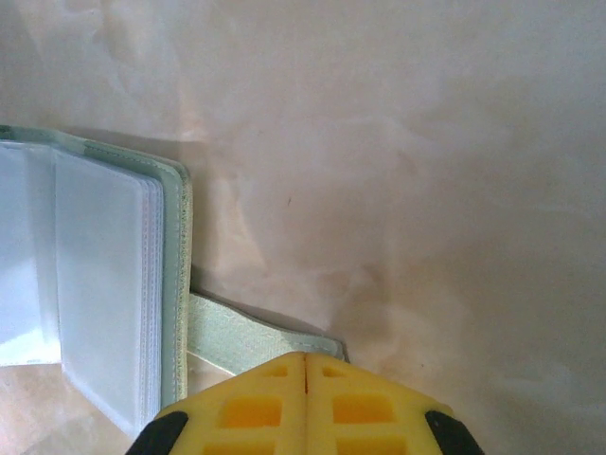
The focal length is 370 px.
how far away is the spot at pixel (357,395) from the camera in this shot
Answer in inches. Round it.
3
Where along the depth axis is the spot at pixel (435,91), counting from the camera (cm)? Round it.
7
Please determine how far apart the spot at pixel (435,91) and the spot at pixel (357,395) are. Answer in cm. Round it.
6
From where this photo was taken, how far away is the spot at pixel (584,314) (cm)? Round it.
6
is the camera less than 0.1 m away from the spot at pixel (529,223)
Yes
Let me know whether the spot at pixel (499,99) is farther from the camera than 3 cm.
Yes
